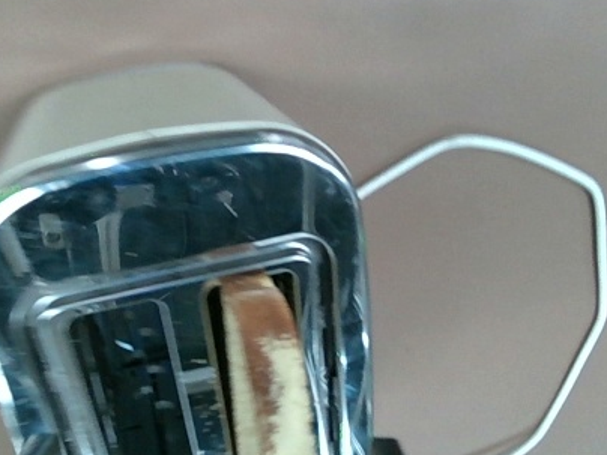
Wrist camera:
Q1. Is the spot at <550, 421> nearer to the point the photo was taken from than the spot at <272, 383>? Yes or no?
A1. no

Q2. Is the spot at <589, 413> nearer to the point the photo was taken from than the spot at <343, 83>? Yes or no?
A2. no

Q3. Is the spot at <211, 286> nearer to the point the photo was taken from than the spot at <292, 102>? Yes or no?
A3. yes

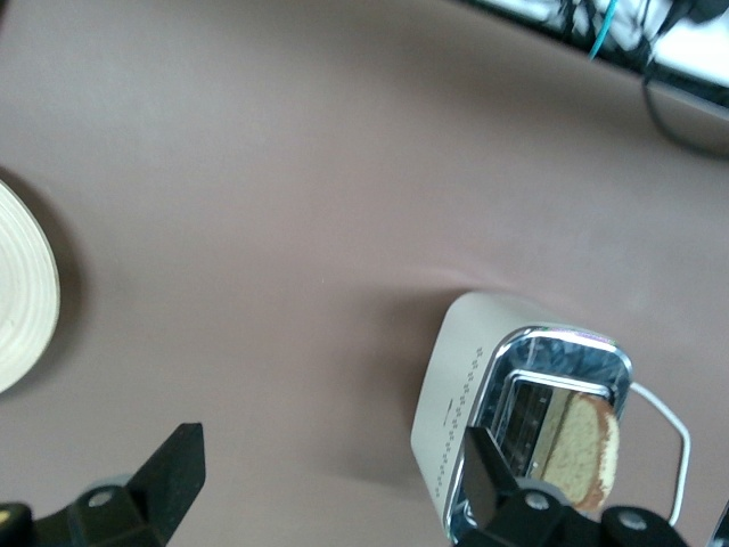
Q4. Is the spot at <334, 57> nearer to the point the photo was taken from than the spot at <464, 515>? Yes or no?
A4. no

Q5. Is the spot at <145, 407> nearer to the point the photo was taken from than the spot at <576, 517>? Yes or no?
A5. no

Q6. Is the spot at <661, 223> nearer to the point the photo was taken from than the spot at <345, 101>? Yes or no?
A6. no

